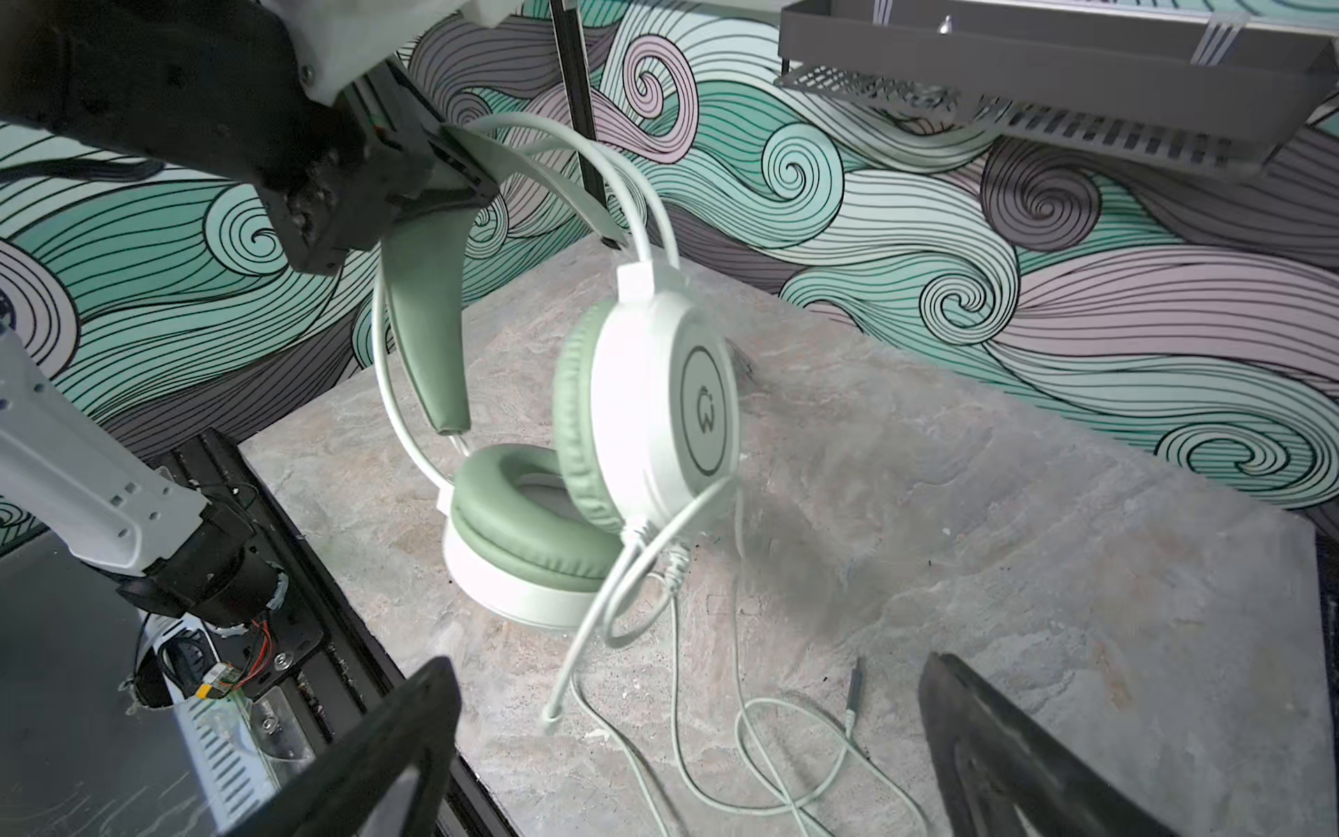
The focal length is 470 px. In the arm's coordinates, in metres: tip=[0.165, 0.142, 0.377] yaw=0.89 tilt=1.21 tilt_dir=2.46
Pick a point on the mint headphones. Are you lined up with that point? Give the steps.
Mint headphones: pixel (555, 515)
Where the gripper would land, going straight down: (692, 826)
Error right in the image ≈ -0.060 m
Error up in the image ≈ 0.087 m
Image right, in the arm's axes = (cos(yaw), sin(yaw)) = (cos(0.89), sin(0.89)) = (0.629, 0.777)
Image up, in the arm's axes = (-sin(yaw), cos(yaw)) = (-0.777, 0.629)
Move = error right · image right + error up · image up = -0.060 · (0.629, 0.777) + 0.087 · (-0.777, 0.629) = (-0.105, 0.008) m
Goal = tip + move = (0.165, 0.142) + (-0.105, 0.008) = (0.060, 0.150) m
Distance to move = √((-0.105)² + 0.008²) = 0.105 m
Lined up (within 0.02 m)? 0.105 ≥ 0.02, so no
